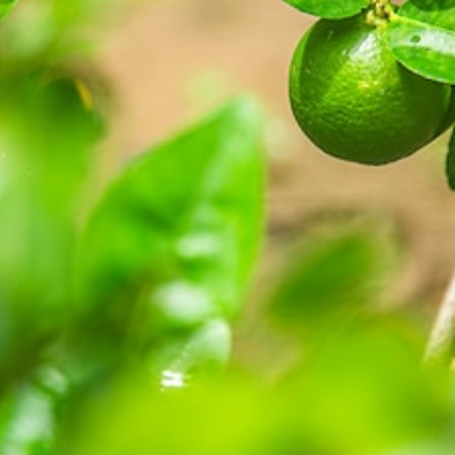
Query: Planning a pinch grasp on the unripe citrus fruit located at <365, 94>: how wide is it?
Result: Around 42 millimetres.
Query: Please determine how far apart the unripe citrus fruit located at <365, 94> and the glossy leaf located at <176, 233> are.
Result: Around 189 millimetres.
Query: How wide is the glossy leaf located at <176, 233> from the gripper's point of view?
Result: Around 34 millimetres.
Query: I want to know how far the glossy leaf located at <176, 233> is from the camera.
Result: Around 367 millimetres.
